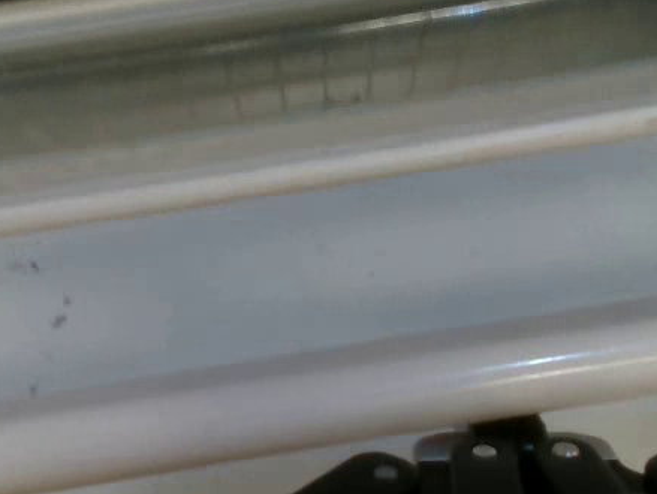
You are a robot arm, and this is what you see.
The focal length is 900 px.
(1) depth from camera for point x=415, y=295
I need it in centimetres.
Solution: approx. 34.4 centimetres
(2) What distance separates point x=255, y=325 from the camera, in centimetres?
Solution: approx. 34.3 centimetres
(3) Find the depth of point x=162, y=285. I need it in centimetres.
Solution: approx. 35.7 centimetres
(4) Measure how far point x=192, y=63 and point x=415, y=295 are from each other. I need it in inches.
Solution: approx. 6.2 inches
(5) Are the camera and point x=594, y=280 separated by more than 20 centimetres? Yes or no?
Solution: yes
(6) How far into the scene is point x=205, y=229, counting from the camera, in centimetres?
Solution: approx. 37.2 centimetres
